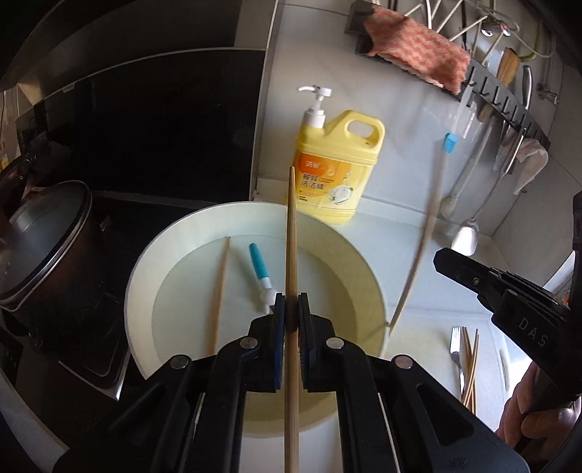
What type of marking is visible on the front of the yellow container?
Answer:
A printed label
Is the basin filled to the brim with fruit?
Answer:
No, it is not.
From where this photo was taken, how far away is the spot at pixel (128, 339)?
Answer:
14.9 centimeters.
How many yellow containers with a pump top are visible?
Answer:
One
